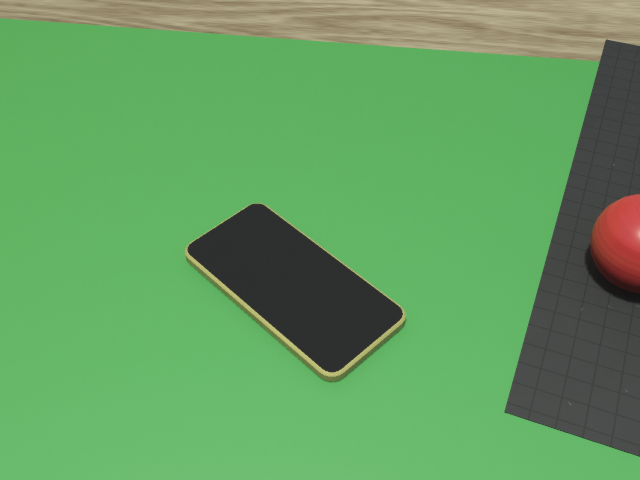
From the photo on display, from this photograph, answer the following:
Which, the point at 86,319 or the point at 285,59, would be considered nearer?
the point at 86,319

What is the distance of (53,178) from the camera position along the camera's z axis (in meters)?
0.592

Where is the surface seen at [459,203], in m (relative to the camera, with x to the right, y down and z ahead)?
(0.102, -0.027, 0.570)

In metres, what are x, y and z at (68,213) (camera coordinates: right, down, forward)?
(-0.183, -0.019, 0.566)

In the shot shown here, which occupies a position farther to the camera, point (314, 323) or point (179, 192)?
point (179, 192)

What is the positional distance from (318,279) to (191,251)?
3.54 inches

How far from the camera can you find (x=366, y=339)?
1.564ft

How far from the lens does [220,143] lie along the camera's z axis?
619 mm

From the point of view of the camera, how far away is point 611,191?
0.576m

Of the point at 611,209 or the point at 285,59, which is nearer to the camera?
the point at 611,209

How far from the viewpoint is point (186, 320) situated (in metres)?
0.498

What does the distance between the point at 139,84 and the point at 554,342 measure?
1.343ft

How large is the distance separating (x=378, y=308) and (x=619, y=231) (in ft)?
0.512

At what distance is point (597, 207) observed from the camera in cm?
56.5

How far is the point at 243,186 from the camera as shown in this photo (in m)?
0.584

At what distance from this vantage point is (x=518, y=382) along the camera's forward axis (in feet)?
1.521

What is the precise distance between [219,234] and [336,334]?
0.385ft
